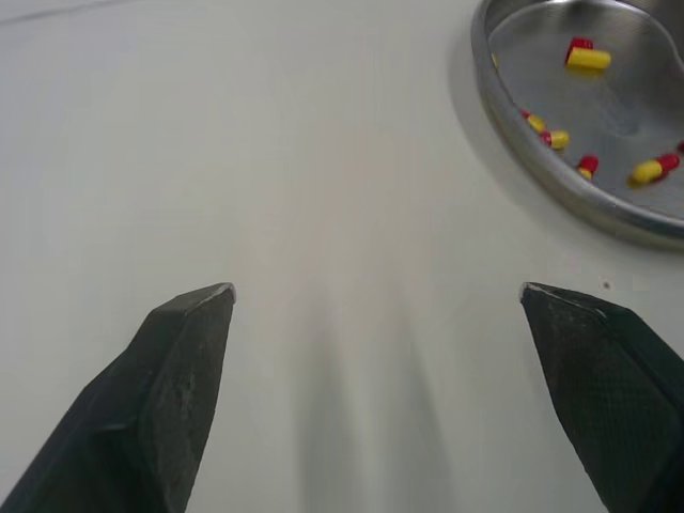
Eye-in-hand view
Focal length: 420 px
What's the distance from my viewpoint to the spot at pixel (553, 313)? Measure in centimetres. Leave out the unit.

8.8

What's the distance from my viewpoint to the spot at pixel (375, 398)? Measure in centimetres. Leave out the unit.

15.2

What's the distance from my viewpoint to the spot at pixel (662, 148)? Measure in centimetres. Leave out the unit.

19.3

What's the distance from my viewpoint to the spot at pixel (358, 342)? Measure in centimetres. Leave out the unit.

16.2

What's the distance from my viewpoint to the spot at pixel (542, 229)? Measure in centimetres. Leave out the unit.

17.5

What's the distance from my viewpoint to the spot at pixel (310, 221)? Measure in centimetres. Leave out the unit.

19.1

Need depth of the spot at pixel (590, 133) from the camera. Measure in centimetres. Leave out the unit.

19.4

